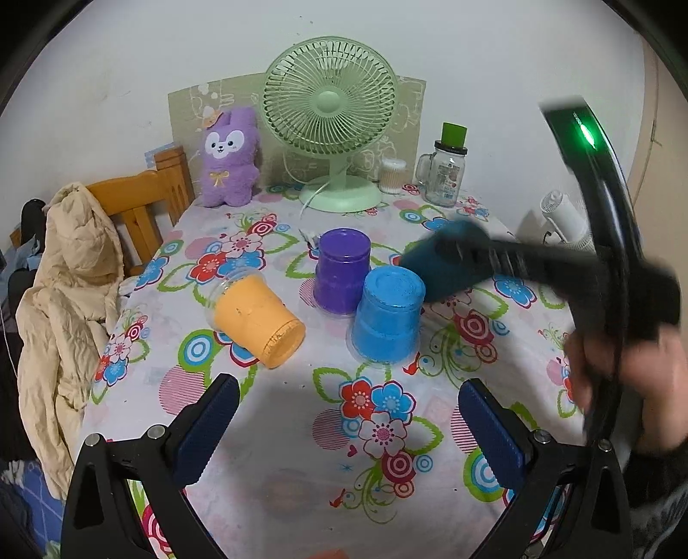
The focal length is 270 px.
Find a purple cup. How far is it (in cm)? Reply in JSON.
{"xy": [342, 269], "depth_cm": 25.5}
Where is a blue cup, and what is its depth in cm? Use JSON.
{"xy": [389, 314], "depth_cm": 21.1}
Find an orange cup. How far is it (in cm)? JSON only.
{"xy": [258, 320], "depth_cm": 22.2}
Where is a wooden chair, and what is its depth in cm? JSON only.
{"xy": [146, 202], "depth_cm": 49.5}
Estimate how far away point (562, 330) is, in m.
0.29
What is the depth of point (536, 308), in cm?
32.0
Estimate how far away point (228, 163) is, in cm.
44.0
